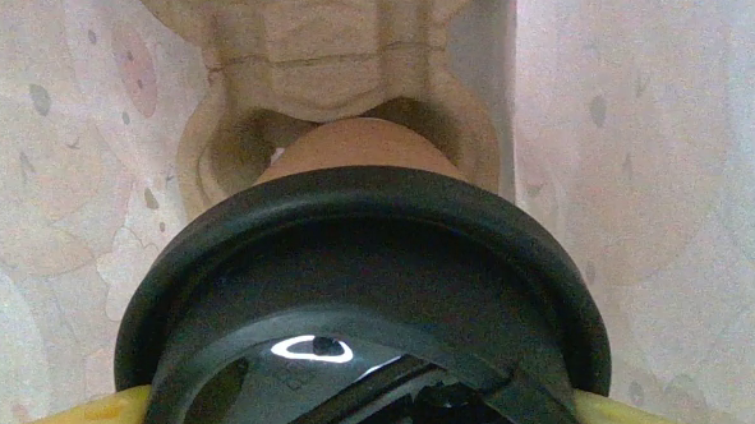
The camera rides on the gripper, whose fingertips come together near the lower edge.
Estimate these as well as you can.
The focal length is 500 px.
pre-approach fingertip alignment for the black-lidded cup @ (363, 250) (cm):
right: 0.0 / up: 3.8
